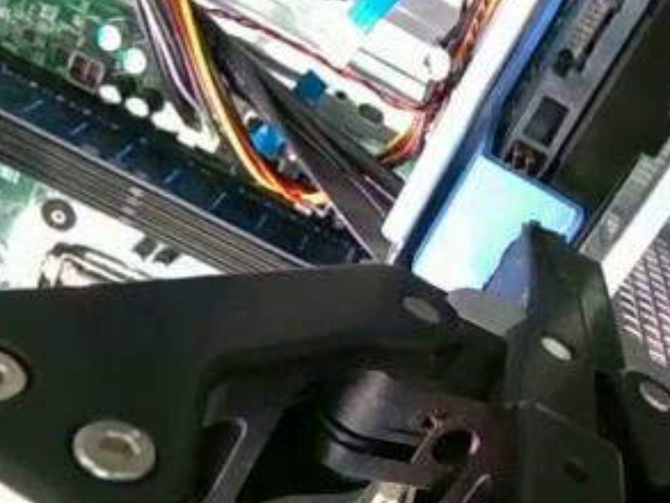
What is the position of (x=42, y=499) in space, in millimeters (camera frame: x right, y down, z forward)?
(-21, 18, 70)

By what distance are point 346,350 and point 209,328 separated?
0.66 inches

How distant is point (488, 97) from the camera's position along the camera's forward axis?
0.533ft

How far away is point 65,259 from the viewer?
13.60 inches

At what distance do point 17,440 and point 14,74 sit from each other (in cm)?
26.3

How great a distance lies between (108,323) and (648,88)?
0.100m

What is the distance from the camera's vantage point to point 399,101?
0.976 ft

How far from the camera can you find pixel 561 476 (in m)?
0.089

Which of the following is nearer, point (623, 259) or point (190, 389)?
point (190, 389)

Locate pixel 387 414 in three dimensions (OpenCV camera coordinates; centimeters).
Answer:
(0.7, 2.0, 11.3)

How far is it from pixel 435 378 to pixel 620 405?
0.087ft

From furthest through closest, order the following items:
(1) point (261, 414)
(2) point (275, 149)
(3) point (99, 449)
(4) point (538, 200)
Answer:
(2) point (275, 149)
(4) point (538, 200)
(1) point (261, 414)
(3) point (99, 449)

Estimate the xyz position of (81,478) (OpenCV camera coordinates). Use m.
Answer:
(-0.019, 0.018, 0.072)

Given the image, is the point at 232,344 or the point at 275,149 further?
the point at 275,149

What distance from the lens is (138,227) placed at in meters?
0.331

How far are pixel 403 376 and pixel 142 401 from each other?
1.53 inches

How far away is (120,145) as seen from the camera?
30.6 centimetres

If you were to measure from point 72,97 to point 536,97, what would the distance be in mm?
201

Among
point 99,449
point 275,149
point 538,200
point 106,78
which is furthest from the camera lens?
point 106,78

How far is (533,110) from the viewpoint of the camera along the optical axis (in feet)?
0.507

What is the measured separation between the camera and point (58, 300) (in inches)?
3.60

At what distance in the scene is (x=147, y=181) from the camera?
302 millimetres

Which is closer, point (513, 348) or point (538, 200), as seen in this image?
point (513, 348)
